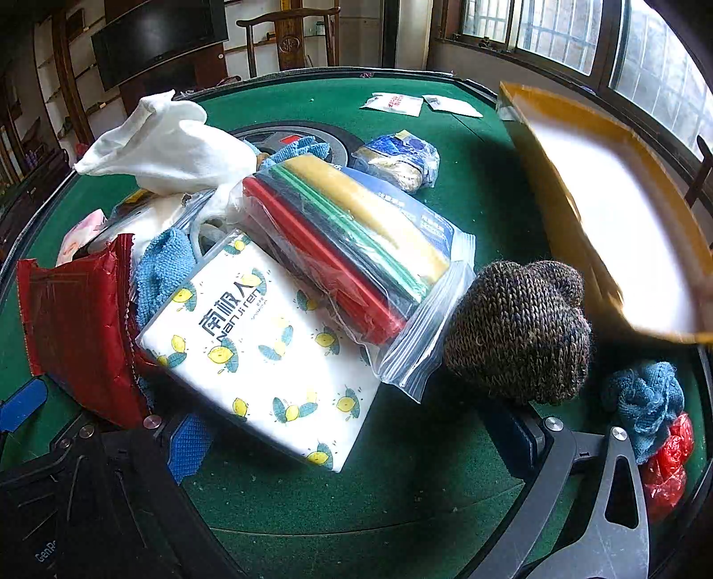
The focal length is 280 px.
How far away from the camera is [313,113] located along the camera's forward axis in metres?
0.293

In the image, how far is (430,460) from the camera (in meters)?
0.093

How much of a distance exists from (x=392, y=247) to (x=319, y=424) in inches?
2.40

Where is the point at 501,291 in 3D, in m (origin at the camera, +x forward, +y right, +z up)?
(0.072, 0.043, 0.000)

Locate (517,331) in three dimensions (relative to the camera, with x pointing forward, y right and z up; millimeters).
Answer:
(66, 46, -11)

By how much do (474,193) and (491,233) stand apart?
46 mm

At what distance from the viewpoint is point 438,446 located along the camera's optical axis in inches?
3.79

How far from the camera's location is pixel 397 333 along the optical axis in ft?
0.269

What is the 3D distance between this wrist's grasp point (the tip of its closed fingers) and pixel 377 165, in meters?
0.124

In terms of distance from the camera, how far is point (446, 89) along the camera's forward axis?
1.354 feet

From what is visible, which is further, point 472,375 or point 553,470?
point 472,375

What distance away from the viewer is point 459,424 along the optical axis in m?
0.101

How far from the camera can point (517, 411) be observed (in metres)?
0.074

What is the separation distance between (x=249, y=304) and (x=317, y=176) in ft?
0.175

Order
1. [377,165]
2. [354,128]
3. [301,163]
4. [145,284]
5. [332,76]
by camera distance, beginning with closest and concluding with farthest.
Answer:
1. [145,284]
2. [301,163]
3. [377,165]
4. [354,128]
5. [332,76]

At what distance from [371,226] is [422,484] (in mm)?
101

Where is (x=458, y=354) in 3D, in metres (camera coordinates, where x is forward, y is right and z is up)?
(0.082, 0.034, -0.020)

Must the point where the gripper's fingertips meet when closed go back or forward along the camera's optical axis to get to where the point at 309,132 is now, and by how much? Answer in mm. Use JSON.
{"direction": "forward", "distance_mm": 122}

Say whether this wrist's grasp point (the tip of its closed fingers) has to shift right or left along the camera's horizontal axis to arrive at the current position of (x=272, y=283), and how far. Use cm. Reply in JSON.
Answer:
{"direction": "left", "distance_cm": 2.8}

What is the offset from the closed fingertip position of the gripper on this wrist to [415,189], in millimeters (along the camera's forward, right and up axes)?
(45, 41, 106)

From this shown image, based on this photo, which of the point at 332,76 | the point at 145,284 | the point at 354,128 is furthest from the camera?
the point at 332,76

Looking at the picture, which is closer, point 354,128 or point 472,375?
point 472,375

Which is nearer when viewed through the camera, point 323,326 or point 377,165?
point 323,326

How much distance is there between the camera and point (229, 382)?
69mm

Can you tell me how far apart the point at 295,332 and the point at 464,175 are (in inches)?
8.02

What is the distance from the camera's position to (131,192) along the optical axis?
20.9 centimetres

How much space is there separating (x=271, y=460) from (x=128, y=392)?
0.207 ft
